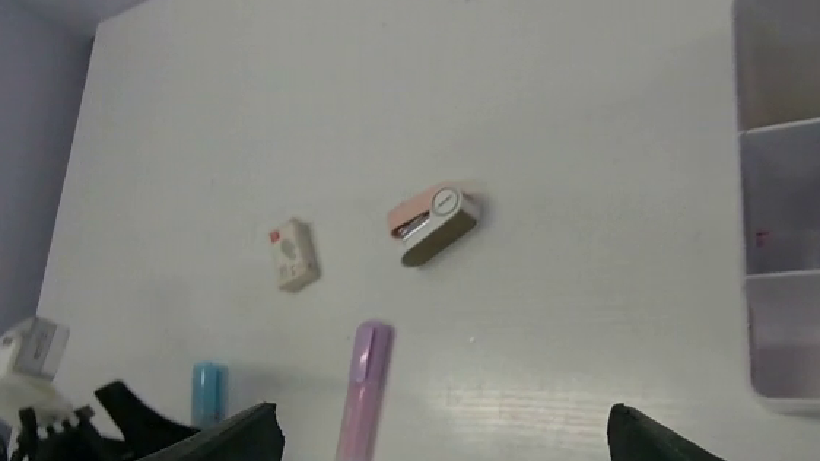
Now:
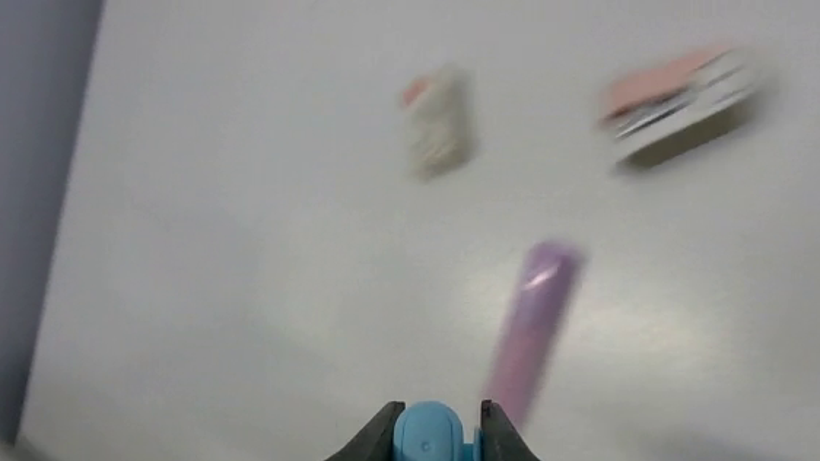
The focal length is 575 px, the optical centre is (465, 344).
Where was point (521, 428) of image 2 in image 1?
[369, 457]
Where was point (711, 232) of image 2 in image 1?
[465, 296]
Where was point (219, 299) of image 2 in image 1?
hidden
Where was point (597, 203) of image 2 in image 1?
[398, 290]
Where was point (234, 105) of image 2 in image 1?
[157, 264]
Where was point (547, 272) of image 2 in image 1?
[373, 342]
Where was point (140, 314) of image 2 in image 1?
hidden
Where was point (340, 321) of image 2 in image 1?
hidden
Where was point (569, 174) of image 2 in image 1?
[379, 274]
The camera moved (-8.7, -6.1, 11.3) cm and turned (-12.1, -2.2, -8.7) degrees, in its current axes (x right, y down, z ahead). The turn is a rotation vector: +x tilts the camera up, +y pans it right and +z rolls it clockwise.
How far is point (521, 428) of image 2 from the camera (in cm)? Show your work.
In image 1: (369, 457)
Lens distortion: small
Without the rotation = (369, 457) rotated by (12.1, 2.2, 8.7) degrees = (386, 321)
Shift in x = 386 - 521 = -135 px
Pixels from centre = 386 - 465 = -79 px
Depth = (focal length * move right - pixels from centre * move ahead) / shift = (575 * (-8.7) - (-79) * 11.3) / (-135) = (-5002.5 - (-892.7)) / (-135) = -4109.8 / (-135) = 30.4 cm
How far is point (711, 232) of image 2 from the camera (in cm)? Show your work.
In image 1: (465, 296)
Lens distortion: small
Without the rotation = (465, 296) rotated by (12.1, 2.2, 8.7) degrees = (505, 172)
Shift in x = 505 - 711 = -206 px
Pixels from centre = 505 - 465 = 40 px
Depth = (focal length * move right - pixels from centre * move ahead) / shift = (575 * (-8.7) - 40 * 11.3) / (-206) = (-5002.5 - 452) / (-206) = -5454.5 / (-206) = 26.5 cm
